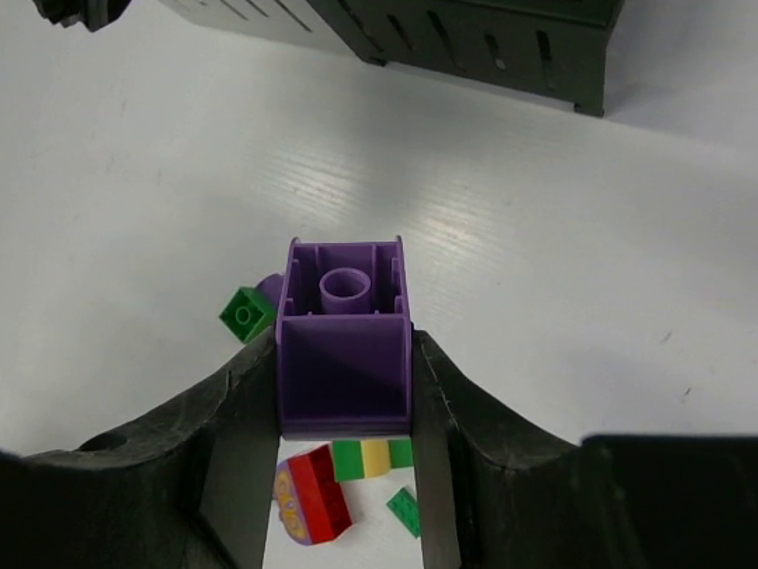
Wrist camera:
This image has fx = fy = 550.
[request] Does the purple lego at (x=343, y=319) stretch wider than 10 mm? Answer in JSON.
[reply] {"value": true}
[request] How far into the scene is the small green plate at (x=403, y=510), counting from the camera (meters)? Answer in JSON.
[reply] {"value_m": 0.399}
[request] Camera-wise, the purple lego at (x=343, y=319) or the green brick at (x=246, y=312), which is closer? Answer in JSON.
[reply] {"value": "purple lego"}
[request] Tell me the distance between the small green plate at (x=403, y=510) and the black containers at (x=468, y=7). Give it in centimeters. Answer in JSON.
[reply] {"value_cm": 33.1}
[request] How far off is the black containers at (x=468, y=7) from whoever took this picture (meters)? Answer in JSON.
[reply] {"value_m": 0.280}
